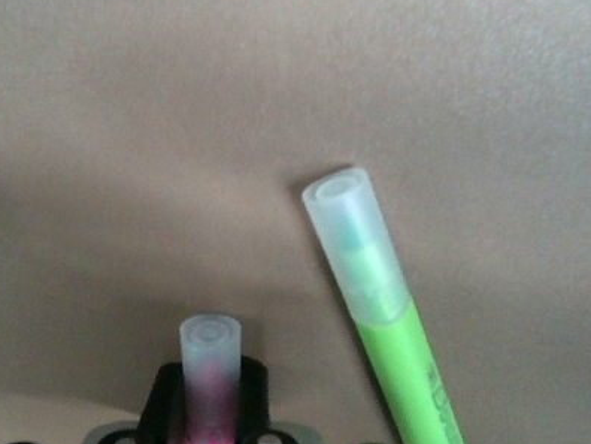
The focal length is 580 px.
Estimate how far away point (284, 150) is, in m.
0.131
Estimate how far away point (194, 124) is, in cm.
12.8
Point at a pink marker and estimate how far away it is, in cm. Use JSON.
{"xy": [209, 438], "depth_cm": 14.7}
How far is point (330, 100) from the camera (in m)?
0.126
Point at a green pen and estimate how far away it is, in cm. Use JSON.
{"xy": [402, 343], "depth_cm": 13.7}
